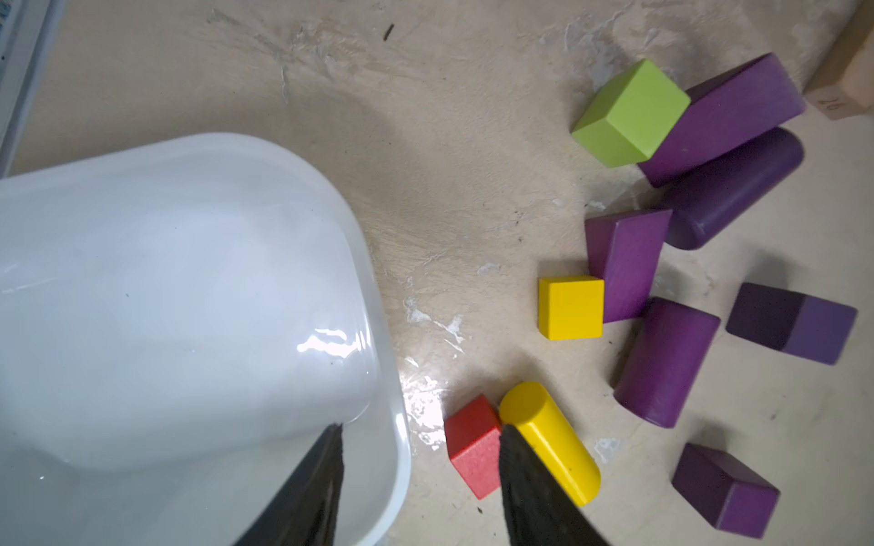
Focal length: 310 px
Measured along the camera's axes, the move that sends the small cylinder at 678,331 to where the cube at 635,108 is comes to 3.6 cm left, 9.8 cm up and 1.9 cm back.
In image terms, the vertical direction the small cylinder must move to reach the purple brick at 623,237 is up.
